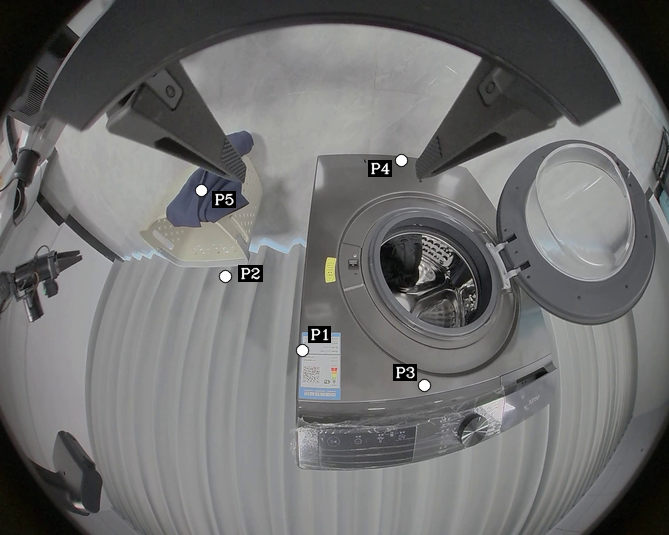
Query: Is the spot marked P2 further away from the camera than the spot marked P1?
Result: yes
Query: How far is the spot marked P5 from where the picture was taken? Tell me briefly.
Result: The camera is 37.2 cm from the spot marked P5.
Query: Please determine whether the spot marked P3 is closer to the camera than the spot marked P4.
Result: yes
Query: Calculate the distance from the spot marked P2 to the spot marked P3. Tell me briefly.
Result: 106.6 cm
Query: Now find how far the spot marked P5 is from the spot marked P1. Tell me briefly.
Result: They're about 45.0 cm apart.
